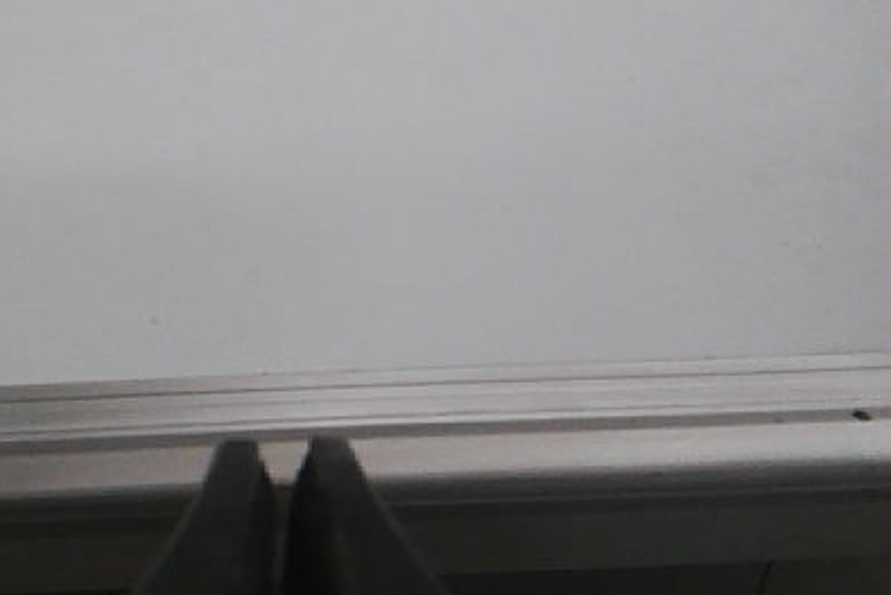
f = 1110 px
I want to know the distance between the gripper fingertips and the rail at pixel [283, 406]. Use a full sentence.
From the fingertips, the distance to the rail at pixel [283, 406] comes to 67 mm.
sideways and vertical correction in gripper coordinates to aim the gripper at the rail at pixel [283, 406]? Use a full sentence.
The alignment correction needed for the rail at pixel [283, 406] in the end effector's frame is 1 mm to the right and 24 mm down.
